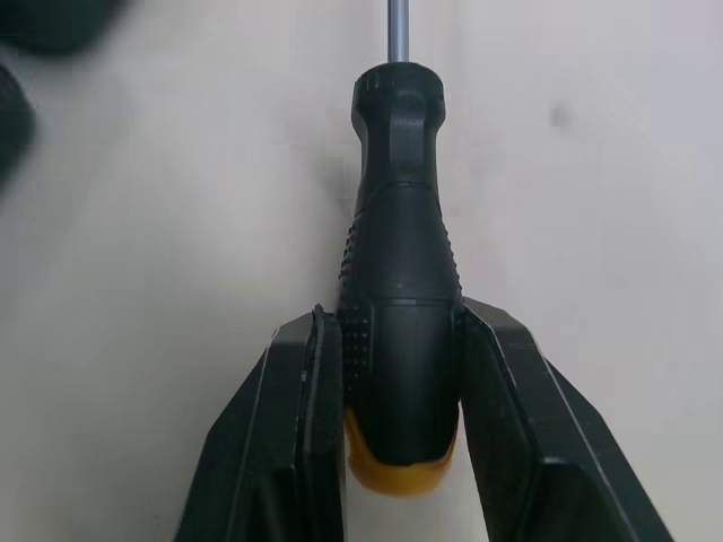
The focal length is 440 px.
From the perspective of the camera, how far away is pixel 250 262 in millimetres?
114

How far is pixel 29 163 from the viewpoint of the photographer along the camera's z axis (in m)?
0.120

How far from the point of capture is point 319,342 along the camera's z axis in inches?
2.93

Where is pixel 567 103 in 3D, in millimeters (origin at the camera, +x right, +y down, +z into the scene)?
(62, -52, 134)

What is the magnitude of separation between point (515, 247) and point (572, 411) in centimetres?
6.3

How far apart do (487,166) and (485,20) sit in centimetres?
5.3

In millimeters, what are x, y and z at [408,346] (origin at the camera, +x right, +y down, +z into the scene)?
(8, 13, 80)

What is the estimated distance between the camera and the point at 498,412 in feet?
0.216

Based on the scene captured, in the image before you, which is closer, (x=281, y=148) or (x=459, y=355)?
(x=459, y=355)

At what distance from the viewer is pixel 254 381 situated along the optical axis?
0.215 feet

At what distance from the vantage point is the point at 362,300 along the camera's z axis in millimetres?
83

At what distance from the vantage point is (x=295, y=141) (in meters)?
0.123

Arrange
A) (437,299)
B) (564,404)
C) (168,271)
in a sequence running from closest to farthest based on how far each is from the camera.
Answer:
(564,404)
(437,299)
(168,271)

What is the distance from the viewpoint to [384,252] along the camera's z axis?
0.276ft

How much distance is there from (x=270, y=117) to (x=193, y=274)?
4.9 cm

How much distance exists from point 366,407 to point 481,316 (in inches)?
1.03

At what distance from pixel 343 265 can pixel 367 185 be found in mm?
18

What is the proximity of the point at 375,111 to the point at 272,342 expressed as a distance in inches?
2.08

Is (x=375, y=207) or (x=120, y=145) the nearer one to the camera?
(x=375, y=207)

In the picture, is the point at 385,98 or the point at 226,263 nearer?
the point at 385,98

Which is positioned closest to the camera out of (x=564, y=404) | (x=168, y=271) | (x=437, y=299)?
(x=564, y=404)

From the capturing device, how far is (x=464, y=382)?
0.081m

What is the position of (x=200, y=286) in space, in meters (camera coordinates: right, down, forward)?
(-0.041, 0.003, 0.112)
